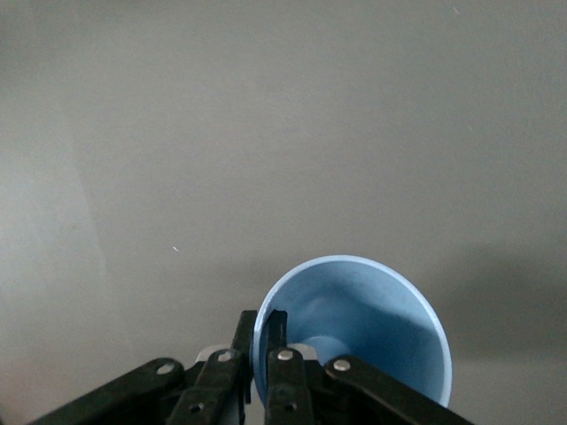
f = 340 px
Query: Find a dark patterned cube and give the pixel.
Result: No dark patterned cube in view, so I can't say.
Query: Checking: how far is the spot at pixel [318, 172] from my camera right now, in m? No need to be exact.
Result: 0.33 metres
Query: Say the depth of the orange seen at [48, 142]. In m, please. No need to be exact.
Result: This photo doesn't show any orange.
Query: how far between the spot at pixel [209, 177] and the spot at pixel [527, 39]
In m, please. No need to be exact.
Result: 0.30 metres
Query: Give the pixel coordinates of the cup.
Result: [355, 340]
